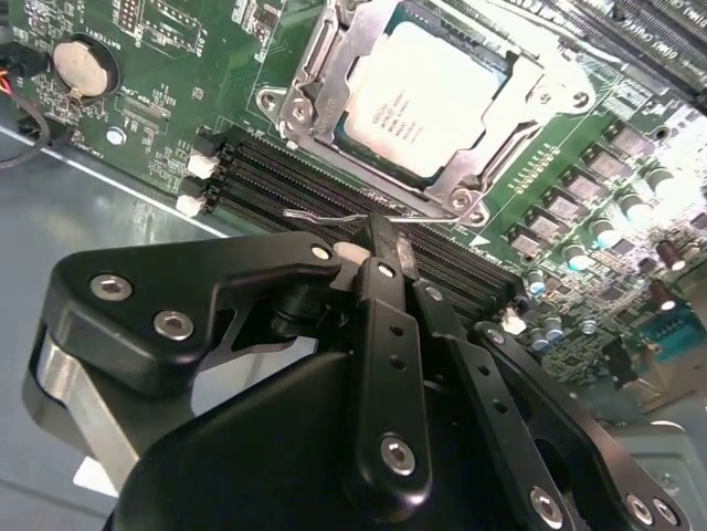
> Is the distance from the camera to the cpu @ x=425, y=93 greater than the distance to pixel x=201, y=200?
no
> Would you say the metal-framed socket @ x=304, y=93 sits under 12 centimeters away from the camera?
no
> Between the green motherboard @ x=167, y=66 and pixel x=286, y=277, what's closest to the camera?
pixel x=286, y=277
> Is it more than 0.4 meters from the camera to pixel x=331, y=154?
no
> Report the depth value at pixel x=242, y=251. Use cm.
9.5 centimeters
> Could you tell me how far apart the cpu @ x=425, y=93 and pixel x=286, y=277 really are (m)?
0.087 meters
